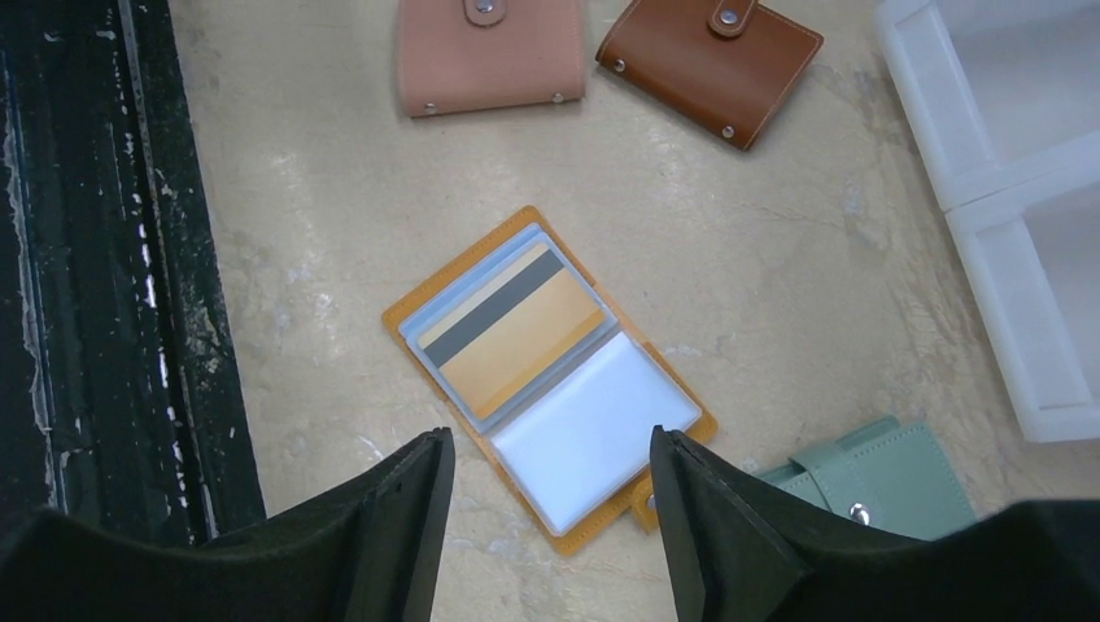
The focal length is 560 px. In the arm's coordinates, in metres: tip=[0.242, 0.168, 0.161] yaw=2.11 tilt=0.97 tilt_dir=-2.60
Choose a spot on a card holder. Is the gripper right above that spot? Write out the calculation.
Card holder: pixel (555, 381)
Spot straight below the gripper: (553, 454)
Error right in the image ≈ 0.001 m
Error up in the image ≈ 0.038 m
Image right, in the arm's axes = (cos(yaw), sin(yaw)) = (cos(2.11), sin(2.11)) = (-0.513, 0.858)
Image up, in the arm's axes = (-sin(yaw), cos(yaw)) = (-0.858, -0.513)
Move = error right × image right + error up × image up = 0.001 × (-0.513, 0.858) + 0.038 × (-0.858, -0.513) = (-0.033, -0.019) m
New position = tip + move = (0.242, 0.168) + (-0.033, -0.019) = (0.209, 0.149) m
Length of the move = √((-0.033)² + (-0.019)²) = 0.038 m
Lined up (within 0.02 m)? 0.038 ≥ 0.02, so no
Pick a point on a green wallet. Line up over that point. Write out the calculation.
Green wallet: pixel (876, 476)
Spot straight below the gripper: (553, 454)
Error right in the image ≈ 0.153 m
Error up in the image ≈ -0.011 m
Image right, in the arm's axes = (cos(yaw), sin(yaw)) = (cos(2.11), sin(2.11)) = (-0.513, 0.858)
Image up, in the arm's axes = (-sin(yaw), cos(yaw)) = (-0.858, -0.513)
Move = error right × image right + error up × image up = 0.153 × (-0.513, 0.858) + (-0.011) × (-0.858, -0.513) = (-0.069, 0.137) m
New position = tip + move = (0.242, 0.168) + (-0.069, 0.137) = (0.173, 0.305) m
Length of the move = √((-0.069)² + 0.137²) = 0.153 m
Lined up before moving (within 0.02 m)? 0.153 ≥ 0.02, so no
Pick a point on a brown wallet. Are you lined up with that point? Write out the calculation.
Brown wallet: pixel (712, 55)
Spot straight below the gripper: (553, 454)
Error right in the image ≈ 0.091 m
Error up in the image ≈ 0.220 m
Image right, in the arm's axes = (cos(yaw), sin(yaw)) = (cos(2.11), sin(2.11)) = (-0.513, 0.858)
Image up, in the arm's axes = (-sin(yaw), cos(yaw)) = (-0.858, -0.513)
Move = error right × image right + error up × image up = 0.091 × (-0.513, 0.858) + 0.220 × (-0.858, -0.513) = (-0.235, -0.035) m
New position = tip + move = (0.242, 0.168) + (-0.235, -0.035) = (0.007, 0.133) m
Length of the move = √((-0.235)² + (-0.035)²) = 0.238 m
Lined up (within 0.02 m)? 0.238 ≥ 0.02, so no
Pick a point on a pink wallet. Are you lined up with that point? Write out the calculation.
Pink wallet: pixel (490, 52)
Spot straight below the gripper: (553, 454)
Error right in the image ≈ -0.034 m
Error up in the image ≈ 0.220 m
Image right, in the arm's axes = (cos(yaw), sin(yaw)) = (cos(2.11), sin(2.11)) = (-0.513, 0.858)
Image up, in the arm's axes = (-sin(yaw), cos(yaw)) = (-0.858, -0.513)
Move = error right × image right + error up × image up = -0.034 × (-0.513, 0.858) + 0.220 × (-0.858, -0.513) = (-0.171, -0.142) m
New position = tip + move = (0.242, 0.168) + (-0.171, -0.142) = (0.071, 0.026) m
Length of the move = √((-0.171)² + (-0.142)²) = 0.222 m
Lined up (within 0.02 m)? 0.222 ≥ 0.02, so no
